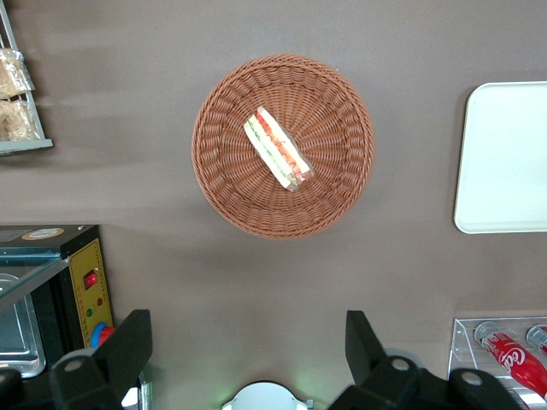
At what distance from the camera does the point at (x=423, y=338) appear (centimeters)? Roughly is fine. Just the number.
69

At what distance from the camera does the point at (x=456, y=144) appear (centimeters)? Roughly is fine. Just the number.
59

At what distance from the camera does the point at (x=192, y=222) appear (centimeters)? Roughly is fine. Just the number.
62

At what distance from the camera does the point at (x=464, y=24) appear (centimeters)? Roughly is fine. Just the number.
54

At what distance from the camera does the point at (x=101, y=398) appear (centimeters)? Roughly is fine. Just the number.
8

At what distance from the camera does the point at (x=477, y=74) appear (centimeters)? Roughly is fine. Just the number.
56

